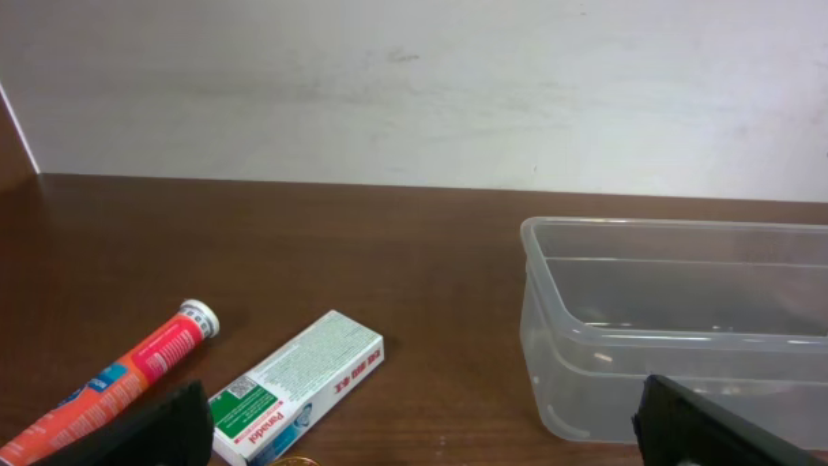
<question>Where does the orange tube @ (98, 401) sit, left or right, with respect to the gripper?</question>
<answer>Left.</answer>
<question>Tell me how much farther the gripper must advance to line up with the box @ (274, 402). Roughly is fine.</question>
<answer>13 cm.</answer>
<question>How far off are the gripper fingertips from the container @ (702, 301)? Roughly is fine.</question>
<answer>35 cm.</answer>
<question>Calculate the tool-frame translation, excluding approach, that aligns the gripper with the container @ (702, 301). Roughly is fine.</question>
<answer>Right 23 cm, down 13 cm.</answer>
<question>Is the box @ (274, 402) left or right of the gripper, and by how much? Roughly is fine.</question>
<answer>Left 9 cm.</answer>
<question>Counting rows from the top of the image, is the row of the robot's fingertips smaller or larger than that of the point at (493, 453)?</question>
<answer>Smaller.</answer>
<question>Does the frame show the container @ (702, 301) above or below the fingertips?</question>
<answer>Above.</answer>
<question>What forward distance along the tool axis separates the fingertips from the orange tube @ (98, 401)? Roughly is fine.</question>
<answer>13 cm.</answer>
